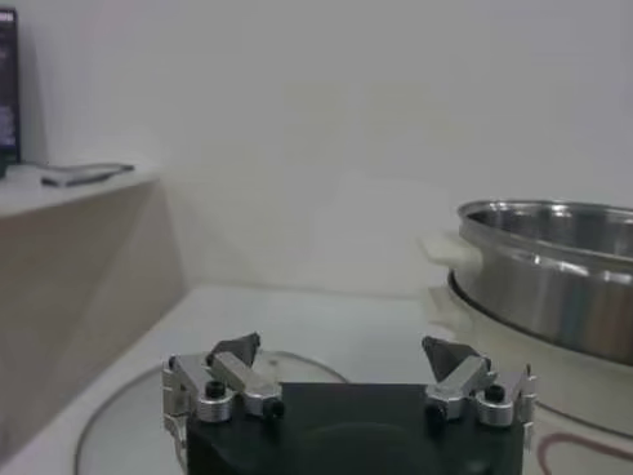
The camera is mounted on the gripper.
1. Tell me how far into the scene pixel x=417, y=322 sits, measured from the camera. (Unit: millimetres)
About 676 millimetres.
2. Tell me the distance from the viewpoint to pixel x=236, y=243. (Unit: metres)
About 0.786 metres.
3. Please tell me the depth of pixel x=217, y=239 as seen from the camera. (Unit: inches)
About 31.0 inches.
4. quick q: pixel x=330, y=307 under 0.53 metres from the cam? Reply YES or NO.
NO.
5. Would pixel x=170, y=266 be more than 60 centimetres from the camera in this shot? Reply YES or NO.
YES.
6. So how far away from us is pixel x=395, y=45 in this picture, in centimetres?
About 68.2 centimetres.
